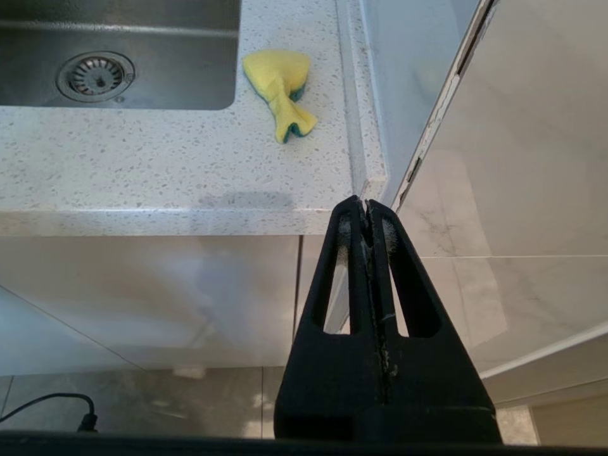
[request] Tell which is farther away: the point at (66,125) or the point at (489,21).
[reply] The point at (66,125).
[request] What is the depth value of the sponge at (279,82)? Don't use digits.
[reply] Thirty-three centimetres.
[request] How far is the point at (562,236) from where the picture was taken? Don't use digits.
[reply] Twenty-eight centimetres.
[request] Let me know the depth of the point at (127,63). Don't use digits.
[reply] Sixty-seven centimetres.
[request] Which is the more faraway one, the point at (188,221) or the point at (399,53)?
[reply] The point at (188,221).
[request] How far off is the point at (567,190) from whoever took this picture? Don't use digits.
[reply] Twenty-three centimetres.
